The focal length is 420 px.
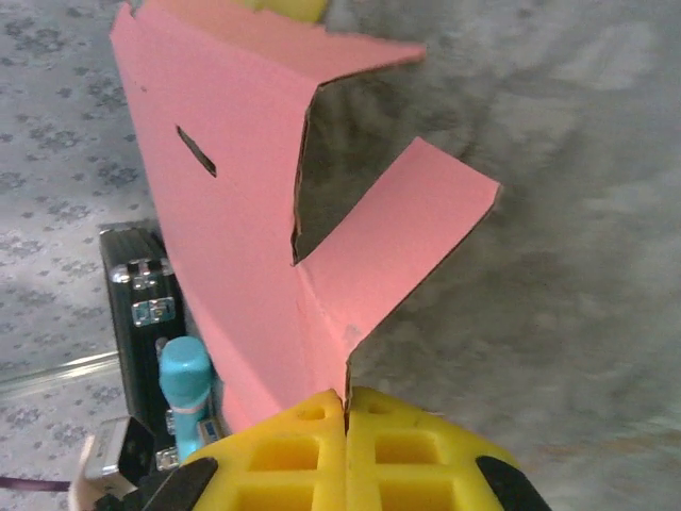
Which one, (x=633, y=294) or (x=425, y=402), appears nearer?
(x=633, y=294)

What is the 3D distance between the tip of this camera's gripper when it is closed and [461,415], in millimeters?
46

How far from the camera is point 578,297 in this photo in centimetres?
8.7

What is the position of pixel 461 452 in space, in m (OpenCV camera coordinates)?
(0.019, 0.031, 0.065)

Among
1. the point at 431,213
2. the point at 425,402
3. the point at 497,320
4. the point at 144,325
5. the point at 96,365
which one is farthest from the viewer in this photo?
the point at 96,365

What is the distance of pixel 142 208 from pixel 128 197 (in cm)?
2.7

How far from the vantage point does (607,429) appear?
0.086 meters

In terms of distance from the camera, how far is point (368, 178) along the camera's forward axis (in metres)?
0.143

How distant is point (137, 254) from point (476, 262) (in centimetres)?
44.3

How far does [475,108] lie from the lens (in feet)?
0.334

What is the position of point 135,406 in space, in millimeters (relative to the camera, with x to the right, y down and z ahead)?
(-236, 172, 471)

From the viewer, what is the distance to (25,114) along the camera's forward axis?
46.5 centimetres

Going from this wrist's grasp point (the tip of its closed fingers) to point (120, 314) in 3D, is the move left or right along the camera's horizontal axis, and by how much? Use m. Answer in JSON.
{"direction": "left", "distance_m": 0.237}

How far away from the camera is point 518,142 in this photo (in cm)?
9.3

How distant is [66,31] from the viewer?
0.428 meters

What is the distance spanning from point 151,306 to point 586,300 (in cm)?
44.5

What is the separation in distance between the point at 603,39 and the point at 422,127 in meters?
0.049

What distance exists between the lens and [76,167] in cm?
53.5

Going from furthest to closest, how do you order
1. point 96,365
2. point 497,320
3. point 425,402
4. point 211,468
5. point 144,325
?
point 96,365 > point 144,325 > point 425,402 > point 497,320 > point 211,468

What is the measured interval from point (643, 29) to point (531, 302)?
57mm

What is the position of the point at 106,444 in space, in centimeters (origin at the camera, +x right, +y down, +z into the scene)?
(-16.1, 12.9, 28.2)

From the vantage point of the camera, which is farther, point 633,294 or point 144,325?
point 144,325

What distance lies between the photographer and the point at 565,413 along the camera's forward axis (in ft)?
0.307

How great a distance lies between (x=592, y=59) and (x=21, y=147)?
23.58 inches

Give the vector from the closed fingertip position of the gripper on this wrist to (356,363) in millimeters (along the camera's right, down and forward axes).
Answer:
(5, 8, 74)

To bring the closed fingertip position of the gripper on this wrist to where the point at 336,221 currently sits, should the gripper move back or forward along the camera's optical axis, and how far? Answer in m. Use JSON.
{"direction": "forward", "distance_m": 0.071}

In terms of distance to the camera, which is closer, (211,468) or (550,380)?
(211,468)
